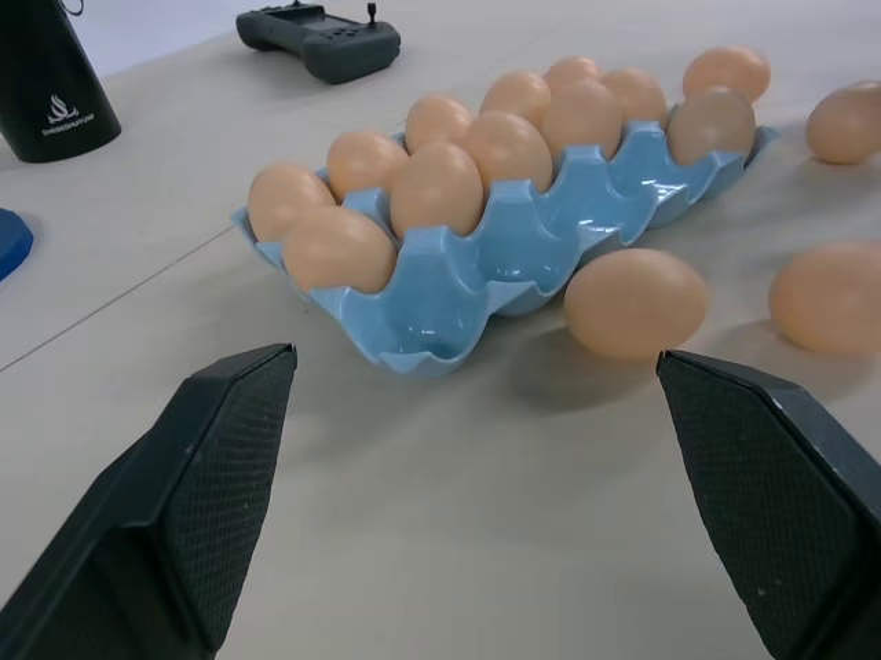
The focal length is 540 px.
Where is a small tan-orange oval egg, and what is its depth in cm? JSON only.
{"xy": [438, 189], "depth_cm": 21.7}
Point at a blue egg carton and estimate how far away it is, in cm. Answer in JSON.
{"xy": [420, 326], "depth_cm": 20.0}
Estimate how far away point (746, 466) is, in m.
0.074
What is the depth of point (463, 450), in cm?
17.3
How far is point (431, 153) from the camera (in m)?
0.222
